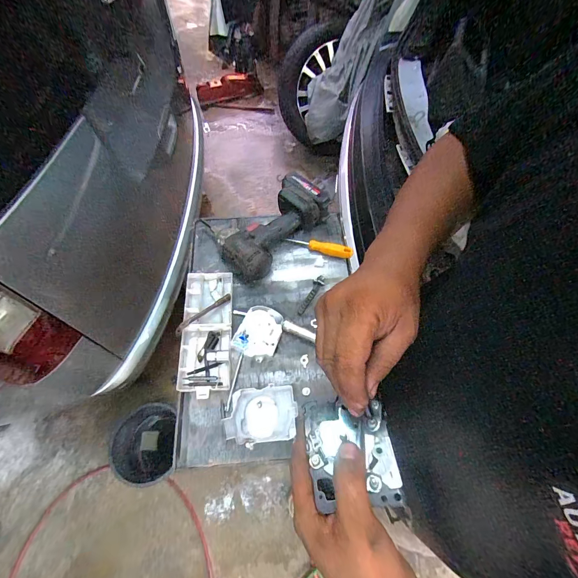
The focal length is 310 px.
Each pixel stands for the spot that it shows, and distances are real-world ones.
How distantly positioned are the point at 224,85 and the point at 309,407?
216.5 cm

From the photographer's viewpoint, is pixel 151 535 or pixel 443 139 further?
pixel 151 535

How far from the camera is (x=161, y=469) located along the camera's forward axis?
3.713ft

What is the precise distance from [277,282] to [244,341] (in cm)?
14.4

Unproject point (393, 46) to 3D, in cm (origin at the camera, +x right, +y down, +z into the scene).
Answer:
(46.9, -109.1, 140.8)

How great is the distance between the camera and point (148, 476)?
1.108 m

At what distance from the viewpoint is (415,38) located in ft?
4.482

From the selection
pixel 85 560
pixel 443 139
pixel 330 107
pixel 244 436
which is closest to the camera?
pixel 443 139

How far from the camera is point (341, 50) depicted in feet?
5.592

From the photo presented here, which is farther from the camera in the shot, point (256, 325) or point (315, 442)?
point (256, 325)

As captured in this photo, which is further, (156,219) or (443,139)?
(156,219)

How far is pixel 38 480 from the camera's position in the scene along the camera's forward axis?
1.158 metres

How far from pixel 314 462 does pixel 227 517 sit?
1156 mm

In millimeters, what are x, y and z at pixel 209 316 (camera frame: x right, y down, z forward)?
(-148, 52, 565)

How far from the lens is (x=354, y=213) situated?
1411mm

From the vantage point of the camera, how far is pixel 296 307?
0.577 meters

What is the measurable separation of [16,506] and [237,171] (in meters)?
1.833

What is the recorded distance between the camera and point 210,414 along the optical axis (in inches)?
19.39

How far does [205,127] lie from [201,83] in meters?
0.253

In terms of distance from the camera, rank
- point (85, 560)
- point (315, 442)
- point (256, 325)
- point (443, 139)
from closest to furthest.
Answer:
point (315, 442)
point (443, 139)
point (256, 325)
point (85, 560)

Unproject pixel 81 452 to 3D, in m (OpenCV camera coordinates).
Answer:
(-0.830, 0.656, 1.203)

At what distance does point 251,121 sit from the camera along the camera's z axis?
202.6cm

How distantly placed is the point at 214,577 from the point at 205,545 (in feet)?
0.312
